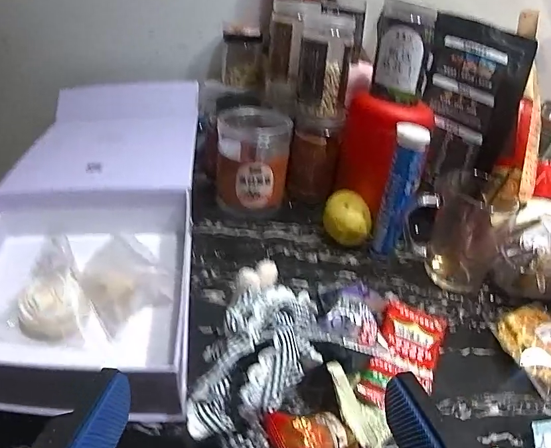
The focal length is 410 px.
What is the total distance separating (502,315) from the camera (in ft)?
1.243

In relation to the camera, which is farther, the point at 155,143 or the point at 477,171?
the point at 155,143

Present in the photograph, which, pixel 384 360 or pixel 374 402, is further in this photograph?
pixel 384 360

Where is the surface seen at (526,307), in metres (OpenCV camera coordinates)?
(0.262, 0.079, 0.359)

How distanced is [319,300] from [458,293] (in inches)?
6.34

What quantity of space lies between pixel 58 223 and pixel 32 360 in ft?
0.566

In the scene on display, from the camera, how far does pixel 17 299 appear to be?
31.9 centimetres

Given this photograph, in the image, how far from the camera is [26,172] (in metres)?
0.405

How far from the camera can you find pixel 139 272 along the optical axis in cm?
36.4

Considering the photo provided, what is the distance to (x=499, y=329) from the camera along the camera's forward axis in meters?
0.342

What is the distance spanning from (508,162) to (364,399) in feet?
1.027

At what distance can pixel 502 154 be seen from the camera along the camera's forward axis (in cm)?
41.4

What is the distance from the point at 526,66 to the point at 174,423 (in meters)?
0.487

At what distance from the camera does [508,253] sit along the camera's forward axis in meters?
0.382

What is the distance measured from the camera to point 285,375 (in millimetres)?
226

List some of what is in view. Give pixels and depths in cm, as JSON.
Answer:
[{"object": "open white cardboard box", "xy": [149, 386], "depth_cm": 22.9}, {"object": "black-and-white striped fabric toy", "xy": [255, 367], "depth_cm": 22.7}]

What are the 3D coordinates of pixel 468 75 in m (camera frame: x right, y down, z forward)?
(0.229, -0.181, 0.424)

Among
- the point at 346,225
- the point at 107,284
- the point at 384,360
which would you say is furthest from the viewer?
the point at 346,225
